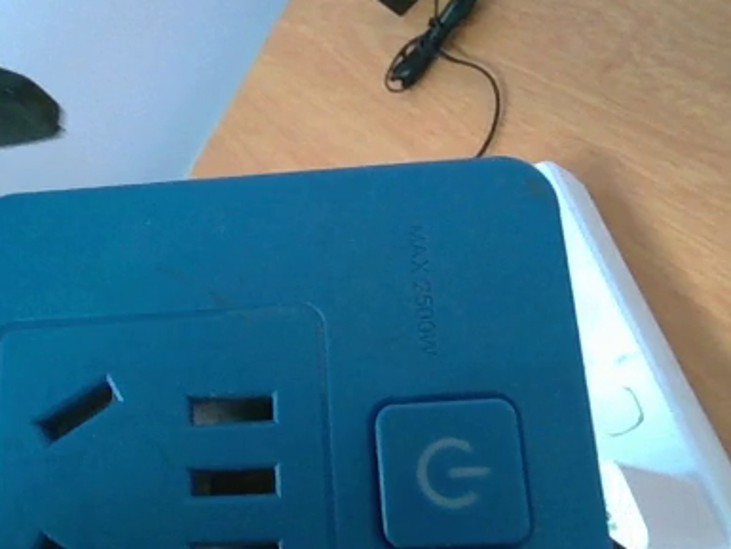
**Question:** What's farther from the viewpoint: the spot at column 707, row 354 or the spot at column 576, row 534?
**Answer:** the spot at column 707, row 354

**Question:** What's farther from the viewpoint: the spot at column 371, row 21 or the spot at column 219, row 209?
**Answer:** the spot at column 371, row 21

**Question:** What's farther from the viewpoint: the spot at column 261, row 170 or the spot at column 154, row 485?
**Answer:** the spot at column 261, row 170

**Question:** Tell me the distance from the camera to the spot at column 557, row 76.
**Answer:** 37.7 cm

